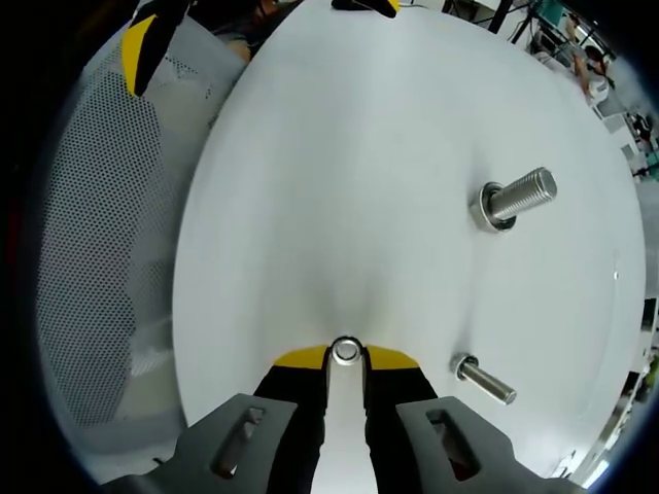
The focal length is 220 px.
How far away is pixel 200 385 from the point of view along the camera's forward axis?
128 mm

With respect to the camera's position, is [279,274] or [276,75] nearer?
[279,274]

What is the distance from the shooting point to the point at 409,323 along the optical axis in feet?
0.42

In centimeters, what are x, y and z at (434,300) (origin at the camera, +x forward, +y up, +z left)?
(12.9, -3.1, -6.2)

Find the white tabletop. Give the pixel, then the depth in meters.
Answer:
[340,184], 0.140 meters

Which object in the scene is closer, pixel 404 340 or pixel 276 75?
pixel 404 340

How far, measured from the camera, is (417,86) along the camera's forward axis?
150 mm

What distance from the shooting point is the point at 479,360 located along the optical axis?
12.1cm

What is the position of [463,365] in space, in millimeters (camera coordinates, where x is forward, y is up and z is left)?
(112, -76, -83)

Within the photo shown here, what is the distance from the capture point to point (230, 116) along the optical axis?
0.506 feet

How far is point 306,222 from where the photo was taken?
0.14m

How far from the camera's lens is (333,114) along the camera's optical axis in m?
0.15

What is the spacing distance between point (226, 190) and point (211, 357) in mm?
126

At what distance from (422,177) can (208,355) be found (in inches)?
8.03

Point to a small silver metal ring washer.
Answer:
[346, 351]

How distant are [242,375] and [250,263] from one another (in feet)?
0.27

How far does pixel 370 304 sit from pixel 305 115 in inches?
5.85

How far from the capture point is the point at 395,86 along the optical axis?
150 mm
